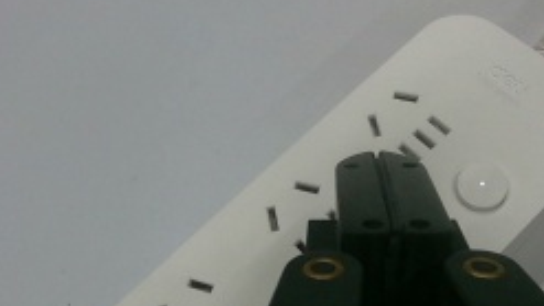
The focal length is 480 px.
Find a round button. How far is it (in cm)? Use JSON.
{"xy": [481, 186], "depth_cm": 13.5}
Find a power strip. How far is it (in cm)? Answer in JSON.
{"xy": [468, 104], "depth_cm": 14.5}
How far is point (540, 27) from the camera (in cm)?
18.7
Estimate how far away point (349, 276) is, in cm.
7.4
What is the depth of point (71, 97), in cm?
20.5
